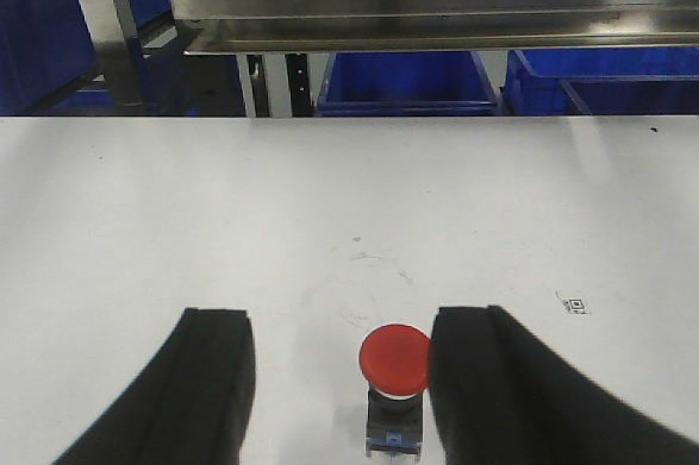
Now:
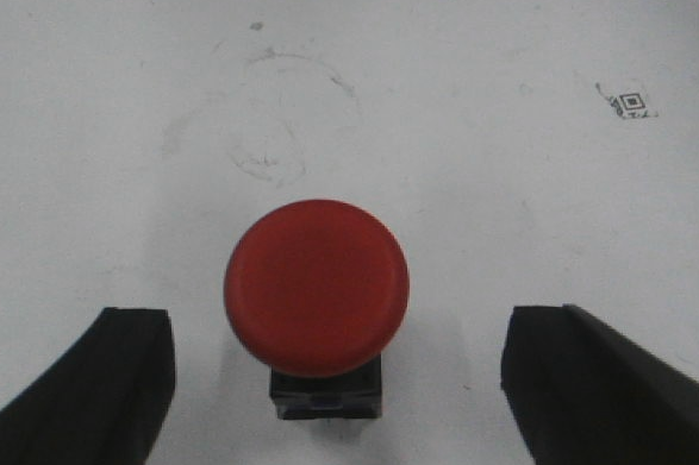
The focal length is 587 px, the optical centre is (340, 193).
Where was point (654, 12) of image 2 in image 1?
[593, 253]
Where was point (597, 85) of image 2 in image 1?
[556, 292]
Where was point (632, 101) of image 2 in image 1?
[576, 304]
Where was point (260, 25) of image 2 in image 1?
[358, 238]
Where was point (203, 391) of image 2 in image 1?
[321, 439]
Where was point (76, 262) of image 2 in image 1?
hidden
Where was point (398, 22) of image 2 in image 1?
[440, 244]
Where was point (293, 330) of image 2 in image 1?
[390, 377]
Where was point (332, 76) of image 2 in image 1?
[400, 272]
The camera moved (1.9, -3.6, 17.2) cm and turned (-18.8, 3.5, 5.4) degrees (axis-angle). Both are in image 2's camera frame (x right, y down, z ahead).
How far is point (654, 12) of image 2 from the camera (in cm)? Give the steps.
Match in image 1: (593, 253)
Lens distortion: small
Corrected for the turn = (593, 253) rotated by (18.8, -3.5, -5.4) degrees = (553, 36)
Disparity in x = 553 − 654 = -101 px
Pixels from centre = 553 − 340 = 213 px
Depth = (focal length × move right − pixels from centre × move ahead) ÷ disparity = (587 × 1.9 − 213 × 17.2) ÷ (-101) = (1115.3 − 3663.6) ÷ (-101) = -2548.3 ÷ (-101) = 25.2 cm
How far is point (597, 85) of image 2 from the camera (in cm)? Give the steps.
Match in image 1: (556, 292)
Lens distortion: small
Corrected for the turn = (556, 292) rotated by (18.8, -3.5, -5.4) degrees = (516, 79)
Disparity in x = 516 − 597 = -81 px
Pixels from centre = 516 − 340 = 176 px
Depth = (focal length × move right − pixels from centre × move ahead) ÷ disparity = (587 × 1.9 − 176 × 17.2) ÷ (-81) = (1115.3 − 3027.2) ÷ (-81) = -1911.9 ÷ (-81) = 23.6 cm
